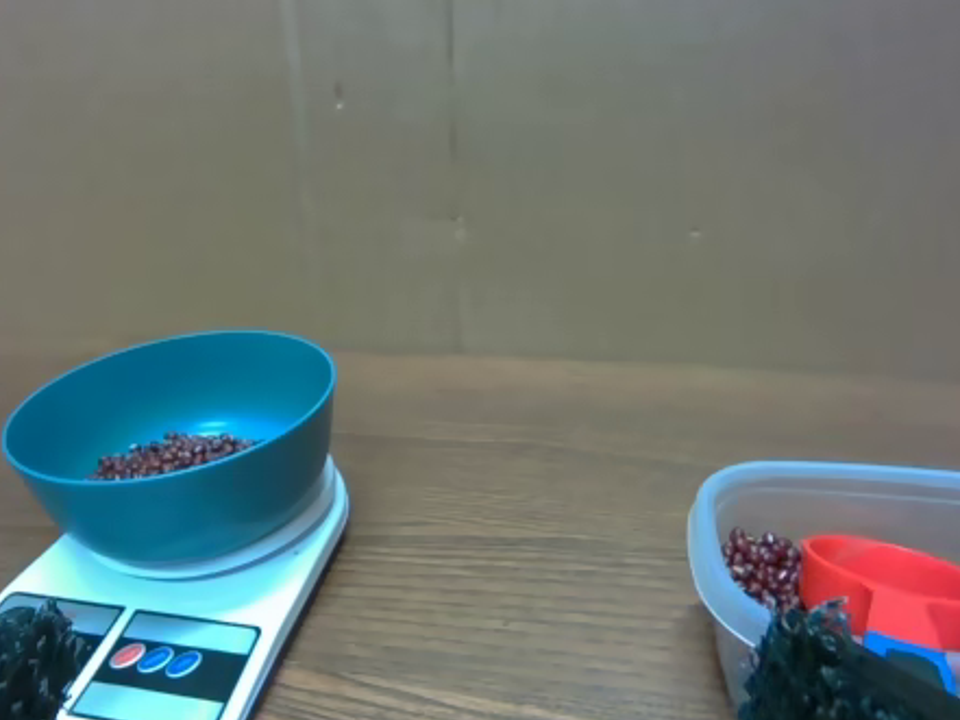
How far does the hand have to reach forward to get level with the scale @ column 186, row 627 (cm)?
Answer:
For the fingertips to be even with the scale @ column 186, row 627, the arm must advance 17.9 centimetres.
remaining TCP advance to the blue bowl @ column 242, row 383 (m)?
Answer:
Along the tool axis, the blue bowl @ column 242, row 383 sits beyond the tool tip by 0.334 metres.
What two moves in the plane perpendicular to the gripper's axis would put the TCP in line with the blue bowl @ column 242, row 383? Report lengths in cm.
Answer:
Aligning the claw with the blue bowl @ column 242, row 383 in gripper coordinates takes 11.3 centimetres left and 11.1 centimetres down.
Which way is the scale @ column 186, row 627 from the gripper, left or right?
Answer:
Compared with the jaws, the scale @ column 186, row 627 is off to the left.
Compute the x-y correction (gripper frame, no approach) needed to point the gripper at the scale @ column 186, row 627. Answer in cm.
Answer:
The alignment correction needed for the scale @ column 186, row 627 in gripper coordinates is 10.9 centimetres left and 16.6 centimetres down.
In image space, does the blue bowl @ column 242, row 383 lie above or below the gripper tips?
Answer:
The blue bowl @ column 242, row 383 appears above the gripper tips in the camera image.
